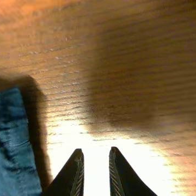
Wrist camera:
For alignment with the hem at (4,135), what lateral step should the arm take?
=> Left by 61 mm.
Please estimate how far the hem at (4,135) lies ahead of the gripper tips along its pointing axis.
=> 25 mm.
